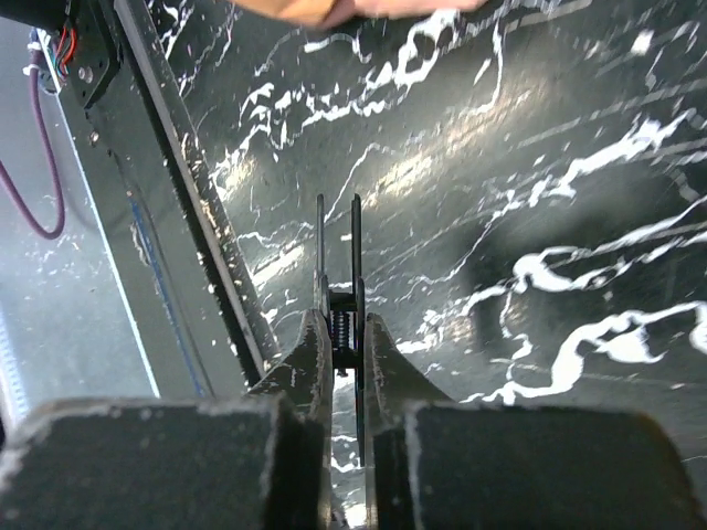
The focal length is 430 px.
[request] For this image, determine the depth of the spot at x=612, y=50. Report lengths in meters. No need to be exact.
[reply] 0.18 m
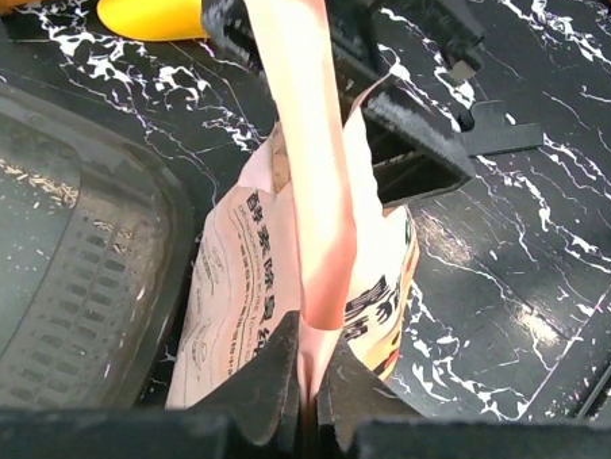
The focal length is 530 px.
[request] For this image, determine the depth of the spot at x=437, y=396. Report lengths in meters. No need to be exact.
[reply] 0.38 m
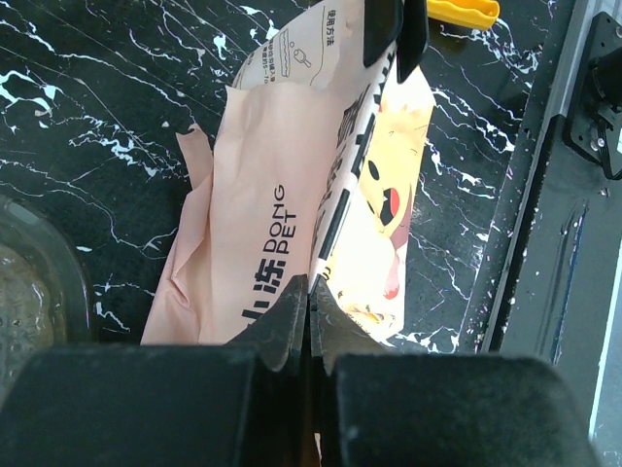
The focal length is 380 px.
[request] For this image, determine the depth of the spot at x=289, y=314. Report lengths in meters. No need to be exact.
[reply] 0.10 m
